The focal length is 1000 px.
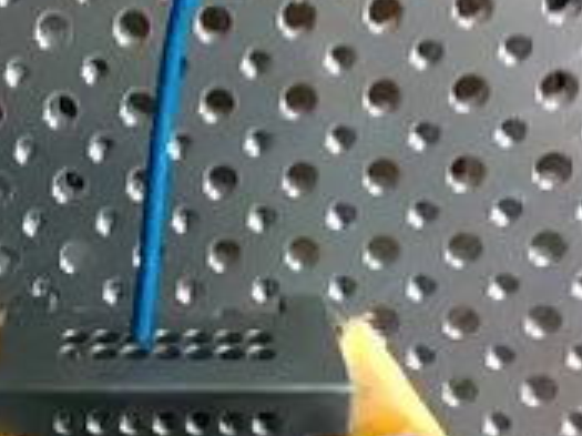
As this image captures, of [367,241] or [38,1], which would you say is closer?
[38,1]

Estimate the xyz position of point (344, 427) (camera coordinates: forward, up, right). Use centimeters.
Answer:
(11.1, -2.3, 0.6)

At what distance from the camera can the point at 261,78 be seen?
24.7 cm

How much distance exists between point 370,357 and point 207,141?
135 millimetres

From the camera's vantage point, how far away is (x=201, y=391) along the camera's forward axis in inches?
4.21

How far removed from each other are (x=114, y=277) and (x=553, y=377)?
11.9cm

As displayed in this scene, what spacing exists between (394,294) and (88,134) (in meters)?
0.090

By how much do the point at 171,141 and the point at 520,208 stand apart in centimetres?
8.9

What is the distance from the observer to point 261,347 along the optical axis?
0.379 ft

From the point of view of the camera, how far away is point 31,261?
263 millimetres

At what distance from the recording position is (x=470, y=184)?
259 millimetres

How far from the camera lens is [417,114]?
0.824ft

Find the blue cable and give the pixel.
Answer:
(174, 94)

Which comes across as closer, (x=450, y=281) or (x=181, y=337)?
(x=181, y=337)

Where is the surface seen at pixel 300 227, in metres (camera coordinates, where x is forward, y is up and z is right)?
(0.261, -0.003, 0.002)

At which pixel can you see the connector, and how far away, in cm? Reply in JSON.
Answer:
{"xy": [174, 361], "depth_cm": 11.2}

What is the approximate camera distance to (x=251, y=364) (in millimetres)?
112

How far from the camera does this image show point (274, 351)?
0.377ft

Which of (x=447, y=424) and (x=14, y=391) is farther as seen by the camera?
(x=447, y=424)
